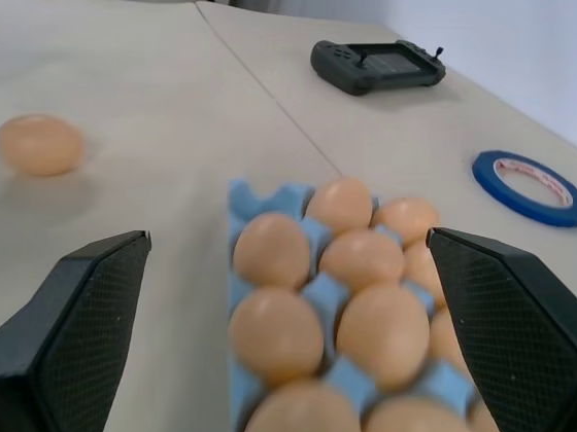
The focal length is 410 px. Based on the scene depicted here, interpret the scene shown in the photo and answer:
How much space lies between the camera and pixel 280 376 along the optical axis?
0.579 ft

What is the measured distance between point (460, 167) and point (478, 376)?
39.5cm

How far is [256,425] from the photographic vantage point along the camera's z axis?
0.161 m

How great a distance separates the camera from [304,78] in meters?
0.541

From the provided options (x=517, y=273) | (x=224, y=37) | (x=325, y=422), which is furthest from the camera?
(x=224, y=37)

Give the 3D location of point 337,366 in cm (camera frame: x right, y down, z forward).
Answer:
(2.2, 6.8, 18.5)

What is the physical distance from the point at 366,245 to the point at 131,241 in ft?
0.545

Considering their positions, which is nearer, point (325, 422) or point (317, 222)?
point (325, 422)

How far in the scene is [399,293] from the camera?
205mm

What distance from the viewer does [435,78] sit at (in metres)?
0.622

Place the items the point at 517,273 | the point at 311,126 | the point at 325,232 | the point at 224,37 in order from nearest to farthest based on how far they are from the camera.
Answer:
1. the point at 517,273
2. the point at 325,232
3. the point at 311,126
4. the point at 224,37

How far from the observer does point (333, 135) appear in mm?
429

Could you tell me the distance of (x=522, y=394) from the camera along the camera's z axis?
0.224 feet

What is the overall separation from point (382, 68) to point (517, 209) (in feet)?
0.891

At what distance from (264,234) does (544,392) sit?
0.568 feet

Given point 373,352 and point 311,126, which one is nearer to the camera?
point 373,352

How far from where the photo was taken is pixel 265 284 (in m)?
0.219

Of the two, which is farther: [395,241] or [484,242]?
[395,241]

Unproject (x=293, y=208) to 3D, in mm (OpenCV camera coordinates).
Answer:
(3, -5, 275)

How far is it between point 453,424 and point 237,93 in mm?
389

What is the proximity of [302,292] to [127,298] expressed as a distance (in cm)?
14.0

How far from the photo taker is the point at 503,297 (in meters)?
0.074

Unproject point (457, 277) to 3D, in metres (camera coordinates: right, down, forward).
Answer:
(0.037, 0.013, 0.091)
